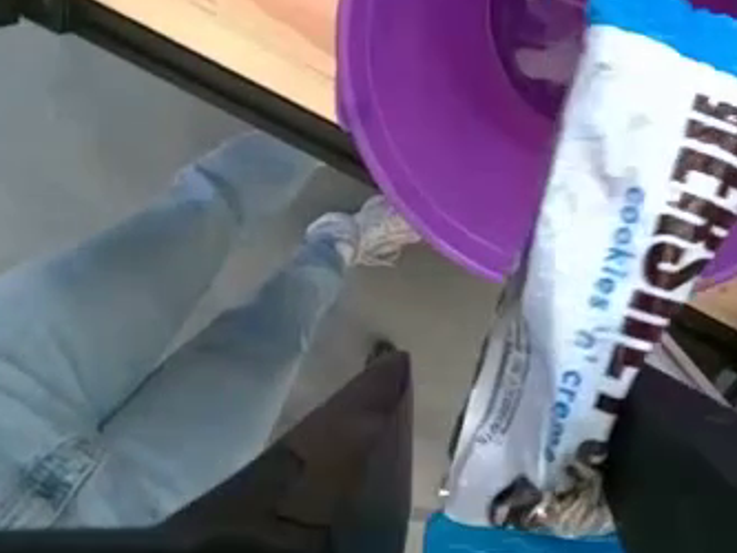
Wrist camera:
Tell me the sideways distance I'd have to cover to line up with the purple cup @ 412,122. 2.2 cm left to line up with the purple cup @ 412,122.
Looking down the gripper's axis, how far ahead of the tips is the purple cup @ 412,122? Something like 14.2 cm.
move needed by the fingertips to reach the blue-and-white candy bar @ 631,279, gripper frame The move is 1.0 cm right, 2.5 cm up and 2.2 cm back.
